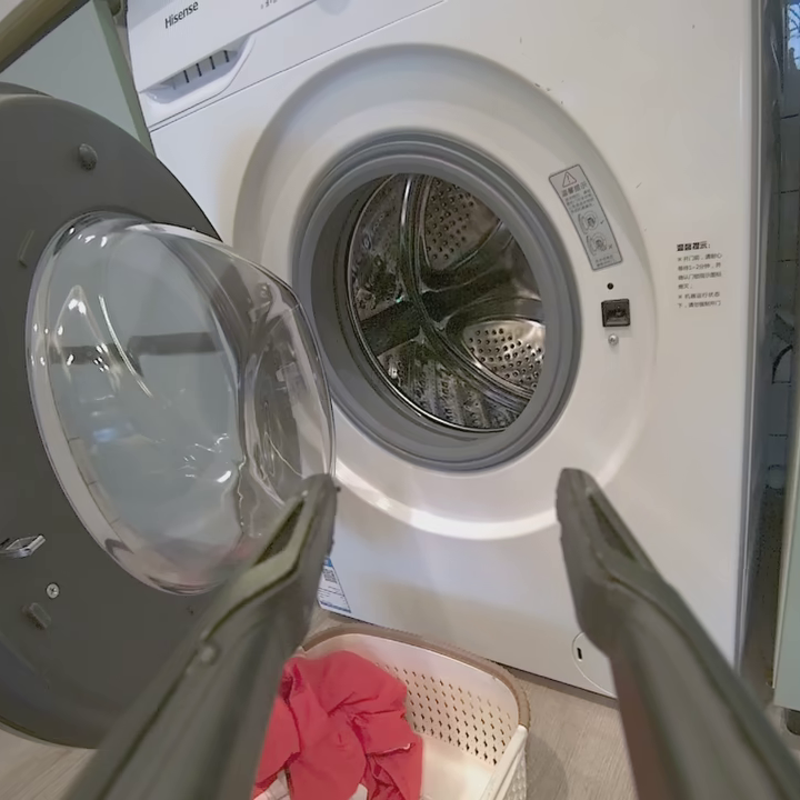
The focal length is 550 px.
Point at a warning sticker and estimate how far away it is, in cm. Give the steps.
Position in the image: (586, 216)
Edges: (564, 170), (611, 266)
Size in the image = sqrt((611 - 564)^2 + (266 - 170)^2) = 107 px
True size ≈ 8.3 cm
Distance from the camera = focal length * true size / size in the image = 550 * 8.3 / 107 = 42.7 cm
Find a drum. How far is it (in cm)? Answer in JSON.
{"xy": [452, 322], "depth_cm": 86.6}
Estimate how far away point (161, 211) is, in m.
0.432
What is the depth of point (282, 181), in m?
0.562
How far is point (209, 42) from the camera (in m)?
0.518
